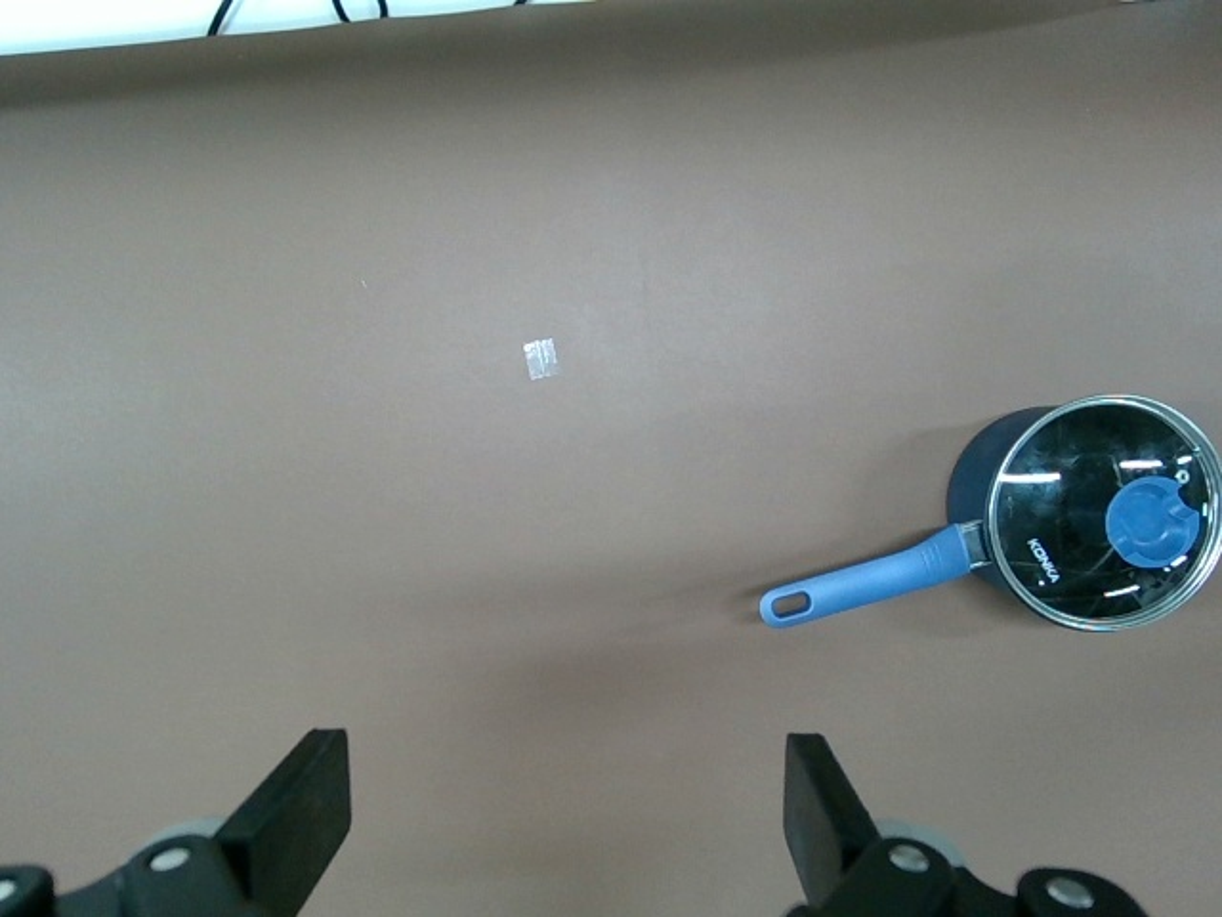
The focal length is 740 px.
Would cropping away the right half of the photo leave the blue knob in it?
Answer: no
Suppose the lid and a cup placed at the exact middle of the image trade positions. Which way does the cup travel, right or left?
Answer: right
